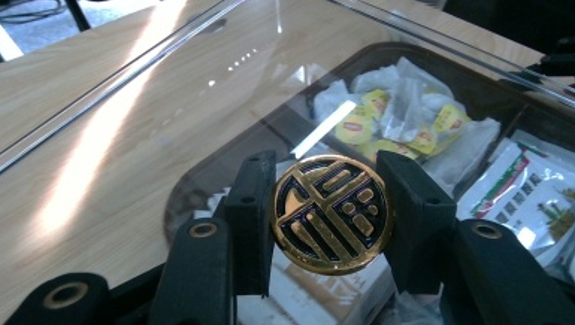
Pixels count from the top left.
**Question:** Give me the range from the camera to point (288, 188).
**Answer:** ~97 mm

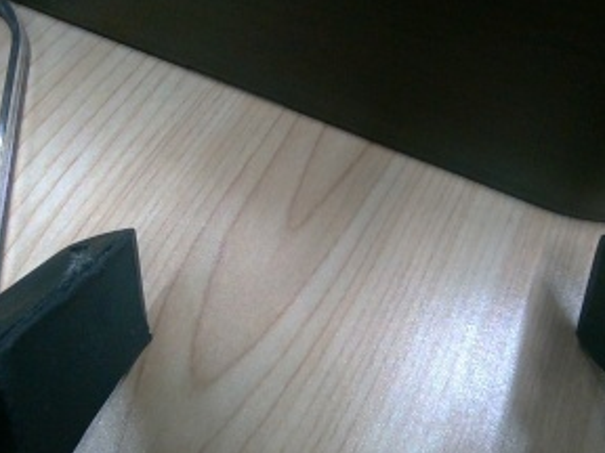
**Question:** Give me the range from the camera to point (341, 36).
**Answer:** ~91 mm

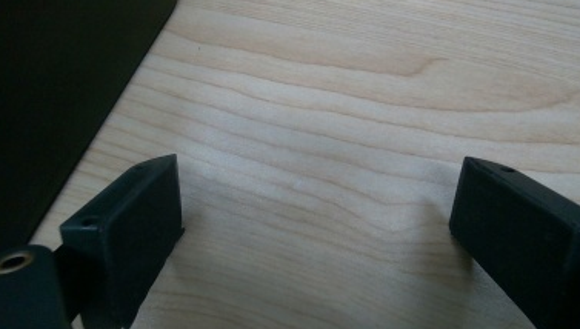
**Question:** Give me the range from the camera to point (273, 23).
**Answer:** ~140 mm

